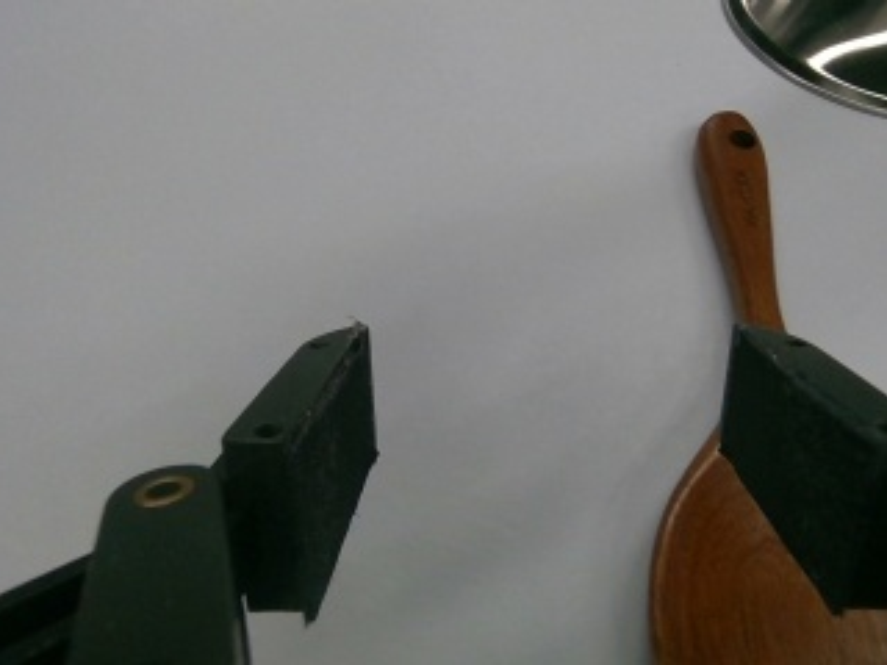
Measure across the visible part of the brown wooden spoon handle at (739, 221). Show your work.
Actual size ~ 1.8 cm
Edge pixels: (711, 224), (769, 218)
Apparent size = sqrt((769 - 711)**2 + (224 - 218)**2) = 58 px
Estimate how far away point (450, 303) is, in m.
0.19
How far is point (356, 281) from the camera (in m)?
0.20
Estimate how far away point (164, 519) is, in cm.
6.2
